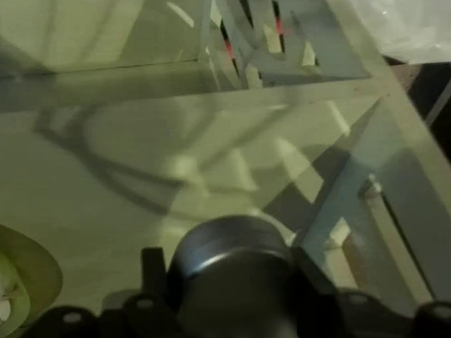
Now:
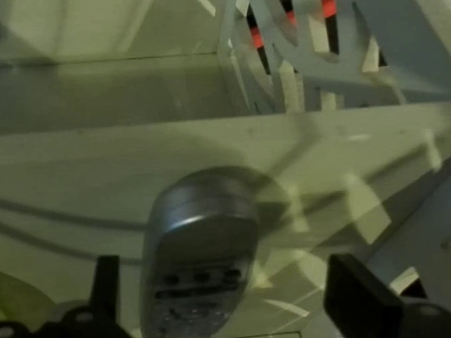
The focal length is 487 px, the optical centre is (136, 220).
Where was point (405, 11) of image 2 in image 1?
[325, 16]
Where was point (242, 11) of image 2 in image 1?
[216, 23]
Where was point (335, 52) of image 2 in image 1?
[283, 52]
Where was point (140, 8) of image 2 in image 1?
[127, 21]
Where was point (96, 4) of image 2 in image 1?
[88, 20]
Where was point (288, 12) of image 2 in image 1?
[250, 22]
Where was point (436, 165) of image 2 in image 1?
[345, 130]
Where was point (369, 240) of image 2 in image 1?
[310, 199]
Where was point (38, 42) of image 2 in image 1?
[38, 54]
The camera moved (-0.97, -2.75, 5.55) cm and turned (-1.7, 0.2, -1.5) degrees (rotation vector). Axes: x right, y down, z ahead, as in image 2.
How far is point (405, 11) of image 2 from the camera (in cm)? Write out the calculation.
Match in image 1: (325, 16)
Lens distortion: small
Without the rotation = (325, 16) rotated by (1.7, -0.2, 1.5) degrees = (331, 4)
Shift in x = 331 - 405 = -74 px
Pixels from centre = 331 - 136 = 195 px
Depth = (focal length * move right - pixels from centre * move ahead) / shift = (487 * (-0.97) - 195 * 5.55) / (-74) = (-472.39 - 1082.25) / (-74) = -1554.64 / (-74) = 21.0 cm
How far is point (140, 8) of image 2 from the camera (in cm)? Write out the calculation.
Match in image 1: (127, 21)
Lens distortion: small
Without the rotation = (127, 21) rotated by (1.7, -0.2, 1.5) degrees = (131, 4)
Shift in x = 131 - 140 = -9 px, too small to triangulate
Estimated depth: about 46.7 cm
